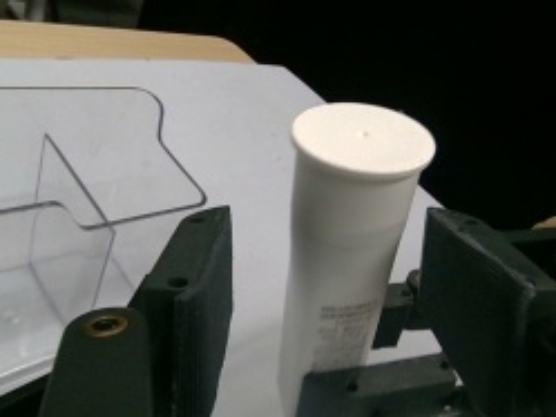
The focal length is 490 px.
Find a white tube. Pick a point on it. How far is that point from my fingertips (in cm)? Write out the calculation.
Where the fingertips would meet: pixel (338, 252), depth ≈ 11.2 cm
White tube: pixel (365, 148), depth ≈ 9.5 cm
Ahead = object depth − fingertip depth = 9.5 − 11.2 = -1.7 cm
Right of the fingertips ≈ 0.4 cm
Down from the fingertips ≈ -2.1 cm
Straight-line distance = √(ahead² + right² + down²) = √((-1.7)² + 0.4² + (-2.1)²) = 2.7 cm
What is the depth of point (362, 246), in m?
0.10
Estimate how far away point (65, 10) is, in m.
1.71
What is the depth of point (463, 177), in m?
0.90
